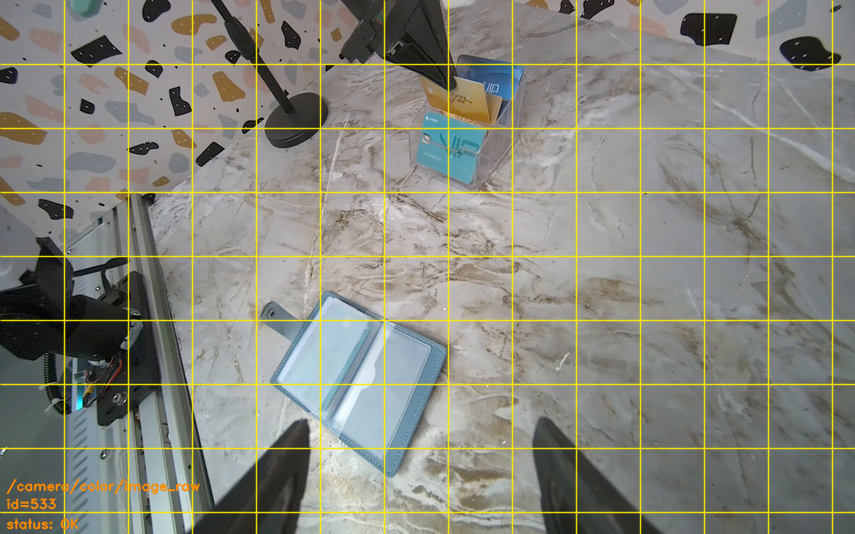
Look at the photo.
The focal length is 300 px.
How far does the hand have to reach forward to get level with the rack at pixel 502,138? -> 0.306m in the pointing direction.
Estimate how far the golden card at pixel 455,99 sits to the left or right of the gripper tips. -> 0.045m to the right to line up with the golden card at pixel 455,99.
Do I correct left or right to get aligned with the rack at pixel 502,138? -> That's right.
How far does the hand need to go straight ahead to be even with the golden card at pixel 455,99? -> 0.328m in the pointing direction.
